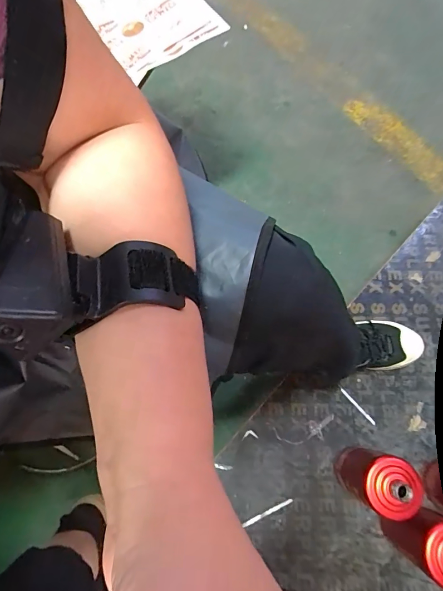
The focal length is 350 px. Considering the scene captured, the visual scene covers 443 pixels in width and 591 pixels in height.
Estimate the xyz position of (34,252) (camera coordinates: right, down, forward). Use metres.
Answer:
(-0.085, -0.019, 0.157)

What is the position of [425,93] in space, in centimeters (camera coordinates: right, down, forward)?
(65.7, -65.2, 111.9)

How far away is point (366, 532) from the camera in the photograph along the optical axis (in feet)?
2.019

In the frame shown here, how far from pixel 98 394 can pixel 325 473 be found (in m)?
0.613

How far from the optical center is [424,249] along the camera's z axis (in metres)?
0.777

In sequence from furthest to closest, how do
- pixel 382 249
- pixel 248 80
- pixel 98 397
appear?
pixel 248 80
pixel 382 249
pixel 98 397

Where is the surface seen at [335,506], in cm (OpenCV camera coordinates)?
(20.6, 38.0, 62.6)

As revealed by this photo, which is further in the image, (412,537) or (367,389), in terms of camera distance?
(367,389)

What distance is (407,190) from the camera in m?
0.957

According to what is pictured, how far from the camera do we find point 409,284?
0.753 meters

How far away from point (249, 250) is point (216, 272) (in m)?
0.028

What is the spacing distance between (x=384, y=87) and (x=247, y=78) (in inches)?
18.15

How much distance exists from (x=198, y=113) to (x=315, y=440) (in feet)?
2.960

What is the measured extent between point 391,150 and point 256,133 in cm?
39.6

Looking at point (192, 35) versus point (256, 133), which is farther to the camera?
point (256, 133)

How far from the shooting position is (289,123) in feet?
3.271

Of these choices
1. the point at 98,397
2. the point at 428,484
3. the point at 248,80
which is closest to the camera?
the point at 98,397

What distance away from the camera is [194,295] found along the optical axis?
0.183m

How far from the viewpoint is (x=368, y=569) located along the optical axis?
60.3cm

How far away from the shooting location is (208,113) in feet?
3.260

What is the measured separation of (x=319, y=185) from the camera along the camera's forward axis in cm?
95.6

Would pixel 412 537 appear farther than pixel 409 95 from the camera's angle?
No

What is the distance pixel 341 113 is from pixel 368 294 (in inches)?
24.45
